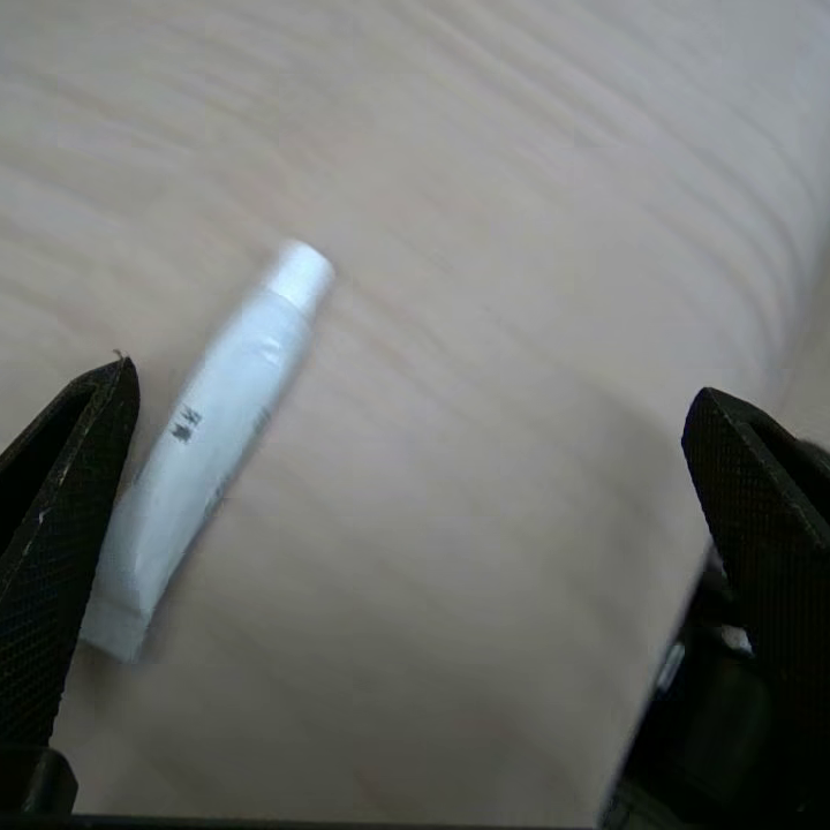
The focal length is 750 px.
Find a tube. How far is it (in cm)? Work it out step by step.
Position in the image: (214, 437)
Edge pixels: (90, 644), (312, 248)
Size in the image = √((312 − 90)² + (644 − 248)²) = 454 px
Real size ≈ 7.7 cm
Depth = focal length × real size / size in the image = 750 × 7.7 / 454 = 12.7 cm
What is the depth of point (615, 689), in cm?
13.0
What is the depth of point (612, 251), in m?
0.153
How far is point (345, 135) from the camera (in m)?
0.152
